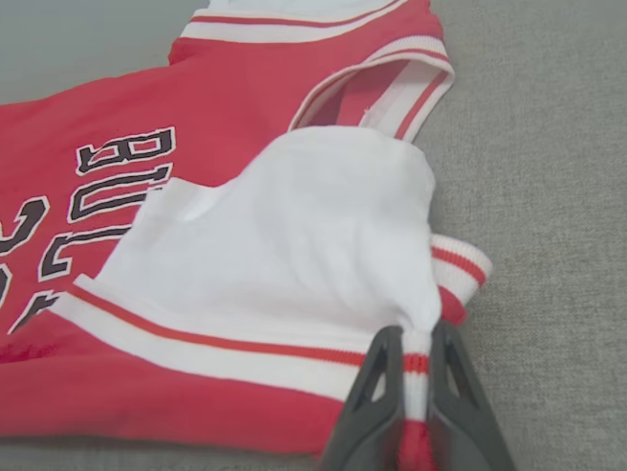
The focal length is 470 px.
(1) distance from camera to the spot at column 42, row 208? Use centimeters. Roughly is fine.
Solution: Roughly 27 centimeters from the viewpoint.
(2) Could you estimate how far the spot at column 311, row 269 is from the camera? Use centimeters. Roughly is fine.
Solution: The spot at column 311, row 269 sits about 14 centimeters away.
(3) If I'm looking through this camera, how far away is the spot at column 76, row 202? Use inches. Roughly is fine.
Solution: Estimated at 10 inches.
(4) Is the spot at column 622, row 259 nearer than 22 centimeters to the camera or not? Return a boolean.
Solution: True
